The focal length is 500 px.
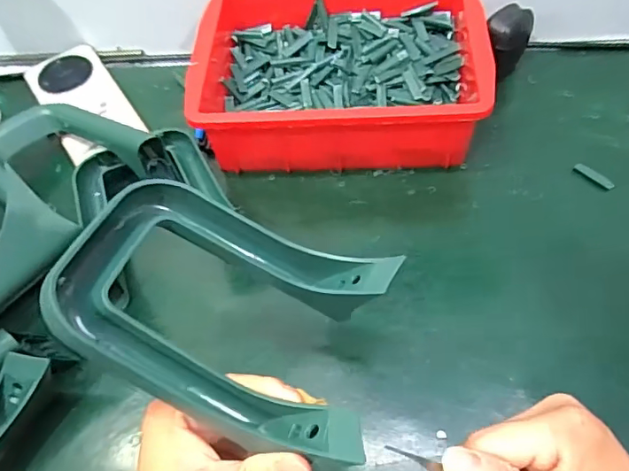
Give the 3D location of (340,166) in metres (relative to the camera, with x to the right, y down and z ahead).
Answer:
(0.023, -0.061, 0.448)

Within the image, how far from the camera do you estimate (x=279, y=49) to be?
51.4 centimetres

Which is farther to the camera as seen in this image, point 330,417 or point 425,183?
point 425,183

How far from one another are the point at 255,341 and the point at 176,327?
0.07m

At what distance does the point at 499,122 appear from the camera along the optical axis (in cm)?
46.4

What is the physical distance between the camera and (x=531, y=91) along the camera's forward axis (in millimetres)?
483

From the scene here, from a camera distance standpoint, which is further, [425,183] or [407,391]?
[425,183]

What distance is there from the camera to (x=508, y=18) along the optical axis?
1.520 feet

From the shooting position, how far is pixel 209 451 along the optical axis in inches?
9.65

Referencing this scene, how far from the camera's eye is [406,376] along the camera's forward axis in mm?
348

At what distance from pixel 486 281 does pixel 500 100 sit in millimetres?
199

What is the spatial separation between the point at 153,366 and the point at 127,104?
35.5 cm

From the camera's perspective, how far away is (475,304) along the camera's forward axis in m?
0.37

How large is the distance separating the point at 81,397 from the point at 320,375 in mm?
171

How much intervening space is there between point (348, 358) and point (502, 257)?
14.5cm

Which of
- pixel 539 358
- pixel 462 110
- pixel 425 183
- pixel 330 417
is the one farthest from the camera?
pixel 425 183

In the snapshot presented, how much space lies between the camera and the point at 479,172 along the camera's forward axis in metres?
0.44

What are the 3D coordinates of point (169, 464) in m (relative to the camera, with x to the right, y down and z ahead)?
(-0.071, 0.113, 0.241)

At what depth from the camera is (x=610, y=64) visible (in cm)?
49.4

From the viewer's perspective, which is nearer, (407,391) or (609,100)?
(407,391)

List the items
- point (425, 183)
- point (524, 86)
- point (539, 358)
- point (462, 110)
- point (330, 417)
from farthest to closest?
point (524, 86) → point (425, 183) → point (462, 110) → point (539, 358) → point (330, 417)

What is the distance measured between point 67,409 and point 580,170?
450 mm

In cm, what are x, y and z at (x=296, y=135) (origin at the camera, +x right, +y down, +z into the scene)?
(-1.5, -8.2, 42.3)
